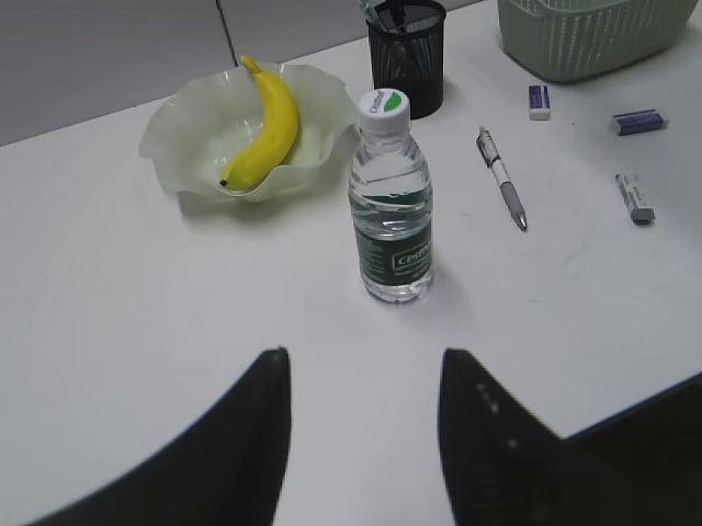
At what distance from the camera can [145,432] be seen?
385 mm

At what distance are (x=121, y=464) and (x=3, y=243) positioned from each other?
11.56 inches

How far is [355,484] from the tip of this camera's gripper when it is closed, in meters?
0.253

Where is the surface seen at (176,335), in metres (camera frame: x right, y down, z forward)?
(-0.142, 0.076, 0.439)

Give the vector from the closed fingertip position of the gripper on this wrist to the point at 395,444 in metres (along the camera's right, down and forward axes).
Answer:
(0.027, 0.098, 0.238)

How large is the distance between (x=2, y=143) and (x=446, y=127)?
532 millimetres

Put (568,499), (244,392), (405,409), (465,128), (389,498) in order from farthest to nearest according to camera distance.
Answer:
(465,128) → (405,409) → (389,498) → (244,392) → (568,499)

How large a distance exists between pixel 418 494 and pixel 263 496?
271 millimetres

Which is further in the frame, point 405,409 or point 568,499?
point 405,409

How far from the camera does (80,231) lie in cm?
53.8

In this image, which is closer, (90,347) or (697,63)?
(90,347)

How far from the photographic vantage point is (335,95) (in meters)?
0.571

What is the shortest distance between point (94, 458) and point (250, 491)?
13.86 inches

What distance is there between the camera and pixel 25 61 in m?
0.610

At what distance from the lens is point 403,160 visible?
34.5 cm

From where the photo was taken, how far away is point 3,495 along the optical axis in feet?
1.201

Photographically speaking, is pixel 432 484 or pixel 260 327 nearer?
pixel 432 484

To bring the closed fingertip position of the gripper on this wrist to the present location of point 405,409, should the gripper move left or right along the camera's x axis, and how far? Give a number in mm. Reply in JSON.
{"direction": "right", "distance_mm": 35}

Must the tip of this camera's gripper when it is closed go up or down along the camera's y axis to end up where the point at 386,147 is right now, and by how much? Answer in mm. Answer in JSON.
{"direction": "up", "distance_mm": 95}

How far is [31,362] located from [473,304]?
0.357 meters

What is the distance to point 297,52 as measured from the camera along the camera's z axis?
2.370ft

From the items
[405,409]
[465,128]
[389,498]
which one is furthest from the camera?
[465,128]

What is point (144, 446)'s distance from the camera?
0.378 metres

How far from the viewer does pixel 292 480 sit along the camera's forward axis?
1.149 feet

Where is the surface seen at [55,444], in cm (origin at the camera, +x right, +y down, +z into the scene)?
(-21.0, 14.4, 38.7)

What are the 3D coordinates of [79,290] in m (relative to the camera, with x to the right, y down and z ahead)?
(-0.242, 0.043, 0.485)

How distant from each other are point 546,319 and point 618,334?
0.049 m
